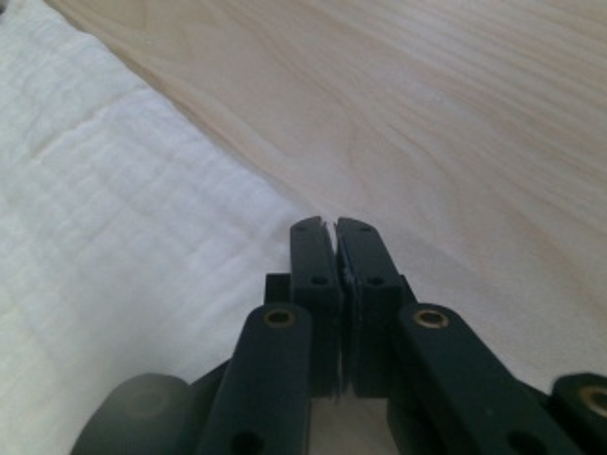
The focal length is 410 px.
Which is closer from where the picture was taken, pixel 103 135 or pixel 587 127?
pixel 587 127

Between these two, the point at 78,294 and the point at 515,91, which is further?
the point at 515,91

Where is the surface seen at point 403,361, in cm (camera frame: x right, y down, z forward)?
(1.6, 2.1, 6.7)

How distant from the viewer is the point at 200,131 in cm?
14.9

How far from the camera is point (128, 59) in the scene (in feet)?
0.585

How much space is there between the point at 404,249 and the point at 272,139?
0.060 meters

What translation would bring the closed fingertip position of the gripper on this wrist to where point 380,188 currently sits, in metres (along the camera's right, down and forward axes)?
(0.017, -0.018, 0.014)

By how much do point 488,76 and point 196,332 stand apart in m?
0.125

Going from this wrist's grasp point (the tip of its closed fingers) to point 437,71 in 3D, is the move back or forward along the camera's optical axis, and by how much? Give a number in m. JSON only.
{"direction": "forward", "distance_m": 0.033}

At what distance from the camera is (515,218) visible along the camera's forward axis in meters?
0.115

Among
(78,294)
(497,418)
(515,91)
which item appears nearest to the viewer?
(497,418)

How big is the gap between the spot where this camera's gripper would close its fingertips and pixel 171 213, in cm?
4.6

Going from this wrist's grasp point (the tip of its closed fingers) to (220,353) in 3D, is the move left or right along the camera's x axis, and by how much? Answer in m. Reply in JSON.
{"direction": "left", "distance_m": 0.025}

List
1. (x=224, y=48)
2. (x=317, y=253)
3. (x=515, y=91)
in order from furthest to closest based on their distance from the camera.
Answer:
(x=224, y=48), (x=515, y=91), (x=317, y=253)

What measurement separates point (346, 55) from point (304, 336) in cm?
12.5

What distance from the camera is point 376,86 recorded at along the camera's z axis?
14.7cm

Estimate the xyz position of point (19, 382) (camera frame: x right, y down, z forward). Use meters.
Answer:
(-0.068, 0.037, 0.096)

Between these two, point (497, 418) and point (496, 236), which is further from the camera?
point (496, 236)

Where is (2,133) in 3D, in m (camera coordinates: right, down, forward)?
(-0.124, -0.039, 0.166)

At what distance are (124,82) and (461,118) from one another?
13.2 centimetres

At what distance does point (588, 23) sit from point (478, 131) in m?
0.062

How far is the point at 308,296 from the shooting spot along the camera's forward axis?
0.245ft

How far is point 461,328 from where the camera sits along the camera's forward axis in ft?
0.218

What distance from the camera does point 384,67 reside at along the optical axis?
15.1 centimetres

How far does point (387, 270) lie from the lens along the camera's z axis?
0.079 m

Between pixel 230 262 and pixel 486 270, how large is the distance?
6.7 cm

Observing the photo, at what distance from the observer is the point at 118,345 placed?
0.096m
